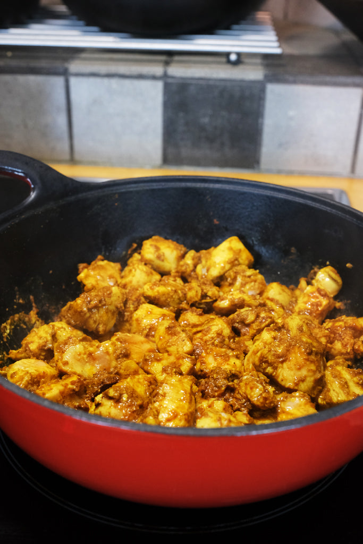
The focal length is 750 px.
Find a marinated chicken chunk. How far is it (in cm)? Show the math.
Pixel: (290, 355)
Endpoints: (259, 334), (321, 377)
Apparent size = √((321 − 259)² + (377 − 334)²) = 75 px
Physical size ≈ 4.9 cm
Distance from the camera = focal length × physical size / apparent size = 750 × 4.9 / 75 = 49.0 cm
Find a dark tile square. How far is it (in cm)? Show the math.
Pixel: (212, 123)
Endpoints: (164, 125), (260, 121)
Apparent size = √((260 − 164)² + (125 − 121)²) = 96 px
Physical size ≈ 9.6 cm
Distance from the camera = focal length × physical size / apparent size = 750 × 9.6 / 96 = 75.0 cm
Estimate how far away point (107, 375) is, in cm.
48.6
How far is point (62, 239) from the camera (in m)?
0.566
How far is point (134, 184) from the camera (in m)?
0.585
